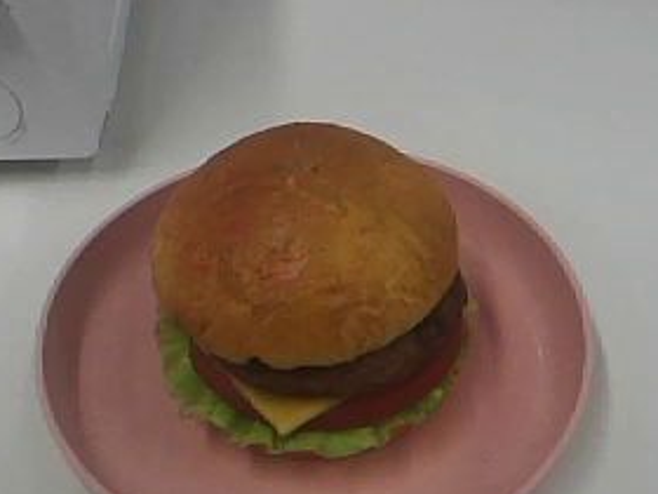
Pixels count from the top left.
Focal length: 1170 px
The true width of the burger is 108 mm.
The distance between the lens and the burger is 367 mm.
